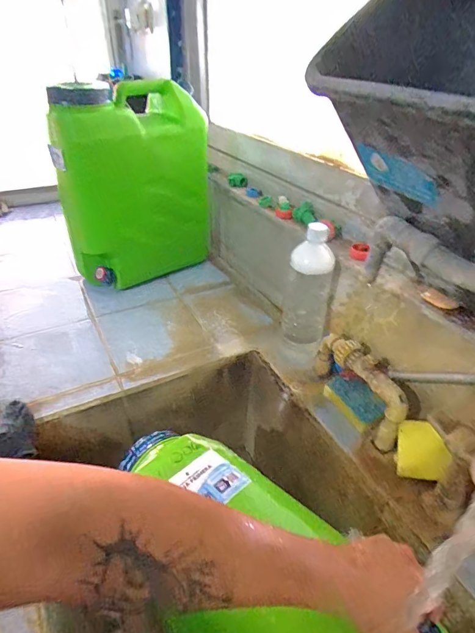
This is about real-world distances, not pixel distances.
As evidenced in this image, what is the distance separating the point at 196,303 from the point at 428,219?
0.63 meters

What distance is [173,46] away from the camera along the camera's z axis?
121.2 centimetres

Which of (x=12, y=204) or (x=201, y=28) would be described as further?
(x=12, y=204)

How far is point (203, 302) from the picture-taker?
3.150ft

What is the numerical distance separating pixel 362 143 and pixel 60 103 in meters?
0.67

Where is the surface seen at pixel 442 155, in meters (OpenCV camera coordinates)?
(0.156, -0.122, 0.302)

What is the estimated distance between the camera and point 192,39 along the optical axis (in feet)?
3.98

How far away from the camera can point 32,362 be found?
0.79 metres

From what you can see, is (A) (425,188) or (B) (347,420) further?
(B) (347,420)

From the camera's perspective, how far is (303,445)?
0.72m

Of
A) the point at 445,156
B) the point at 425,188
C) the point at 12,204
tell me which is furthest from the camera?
the point at 12,204

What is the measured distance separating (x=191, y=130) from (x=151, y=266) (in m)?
0.35

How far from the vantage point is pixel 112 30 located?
1477 mm

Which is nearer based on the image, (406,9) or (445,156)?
(445,156)

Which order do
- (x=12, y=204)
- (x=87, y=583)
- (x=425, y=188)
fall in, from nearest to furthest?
1. (x=87, y=583)
2. (x=425, y=188)
3. (x=12, y=204)

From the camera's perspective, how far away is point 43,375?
29.72 inches

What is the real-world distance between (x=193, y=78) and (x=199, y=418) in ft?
3.47

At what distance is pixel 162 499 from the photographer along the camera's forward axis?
0.970 feet

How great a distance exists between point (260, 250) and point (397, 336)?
1.377 ft

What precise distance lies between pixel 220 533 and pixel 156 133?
0.80m

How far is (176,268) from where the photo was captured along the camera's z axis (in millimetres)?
1087

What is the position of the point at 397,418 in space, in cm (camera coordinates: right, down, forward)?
(23.4, 14.9, 58.0)

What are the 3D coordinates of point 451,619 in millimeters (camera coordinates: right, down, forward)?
(251, 355, 466)
